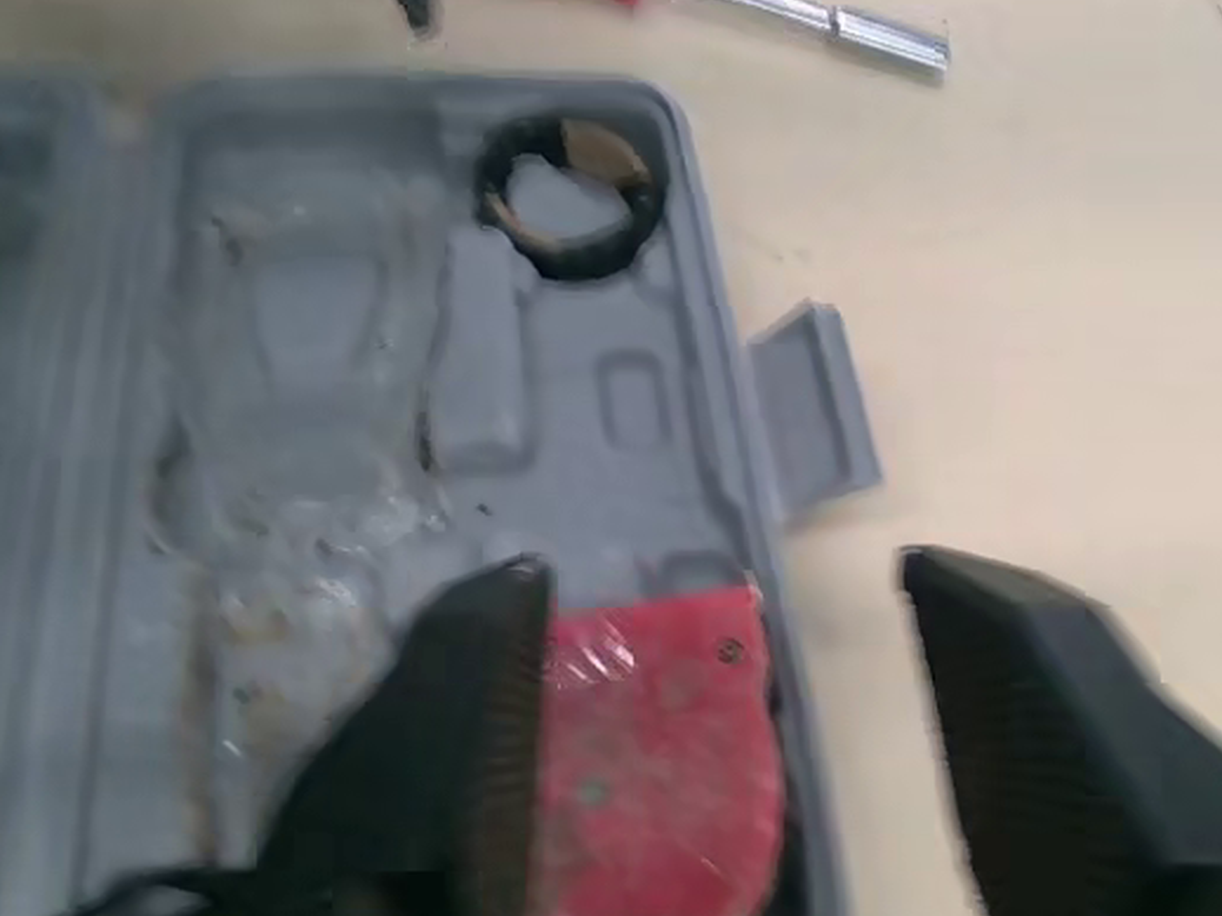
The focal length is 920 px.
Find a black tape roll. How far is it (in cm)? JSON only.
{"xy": [582, 147], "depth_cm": 22.5}
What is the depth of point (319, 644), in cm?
17.3
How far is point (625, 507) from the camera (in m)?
0.20
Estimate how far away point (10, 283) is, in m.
0.20
